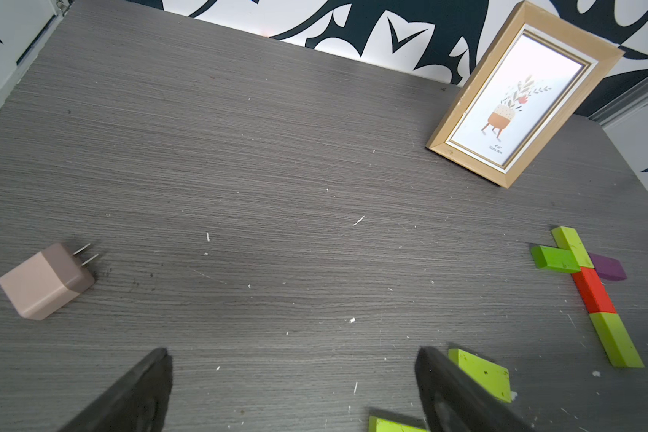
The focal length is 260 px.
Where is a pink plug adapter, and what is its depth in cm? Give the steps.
Location: (50, 279)
Opposite edges: (37, 253), (69, 301)
Size in pixels = √((69 − 37)² + (301 − 253)²) = 58 px
Real size ≈ 4.5 cm
Distance = focal length × real size ÷ size in pixels = 260 × 4.5 ÷ 58 = 20.2 cm
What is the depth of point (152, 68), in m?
0.370
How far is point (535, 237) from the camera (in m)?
0.384
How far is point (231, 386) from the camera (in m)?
0.221
